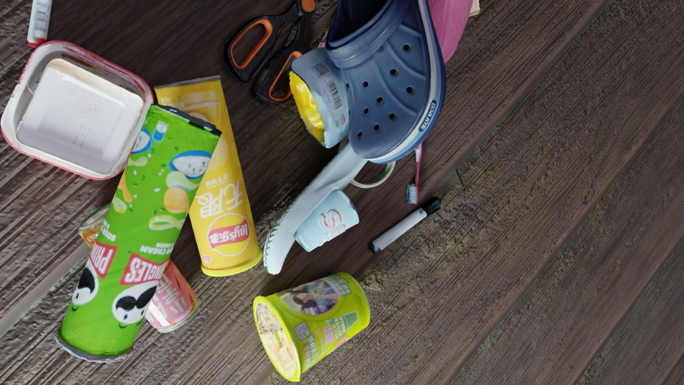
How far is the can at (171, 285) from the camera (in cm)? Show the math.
Edge pixels: (95, 211), (184, 324)
Real size across the view: about 15.6 cm
Size in pixels = sqrt((184 - 95)^2 + (324 - 211)^2) = 144 px
Focal length: about 490 px
Depth = focal length * real size / size in pixels = 490 * 15.6 / 144 = 53.1 cm
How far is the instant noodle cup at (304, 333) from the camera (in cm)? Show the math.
Edge pixels: (260, 341), (369, 304)
Real size across the view: about 14.6 cm
Size in pixels = sqrt((369 - 260)^2 + (341 - 304)^2) = 115 px
Depth = focal length * real size / size in pixels = 490 * 14.6 / 115 = 62.2 cm
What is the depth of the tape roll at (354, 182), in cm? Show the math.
Edge pixels: (338, 149), (390, 175)
Real size across the view: about 7.9 cm
Size in pixels = sqrt((390 - 338)^2 + (175 - 149)^2) = 58 px
Depth = focal length * real size / size in pixels = 490 * 7.9 / 58 = 66.7 cm
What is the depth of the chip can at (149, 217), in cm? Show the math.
Edge pixels: (188, 114), (86, 359)
Real size across the view: about 25.0 cm
Size in pixels = sqrt((188 - 86)^2 + (359 - 114)^2) = 265 px
Depth = focal length * real size / size in pixels = 490 * 25.0 / 265 = 46.2 cm
